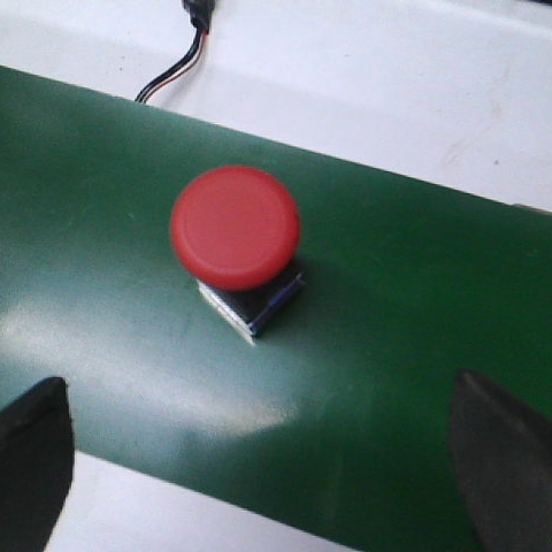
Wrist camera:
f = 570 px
Work out how far the gripper fingertips are from the green conveyor belt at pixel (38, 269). (in centimetres) 15.6 cm
How much higher or lower than the tool line is the round red-capped push button, as seen by the wrist camera (centimetres)? up 2.7 cm
How far to the side of the end effector does the round red-capped push button lie (centimetres)? left 1.0 cm
Tell me the along-axis distance from the gripper's tips to the round red-capped push button. (in centimetres) 5.8 cm
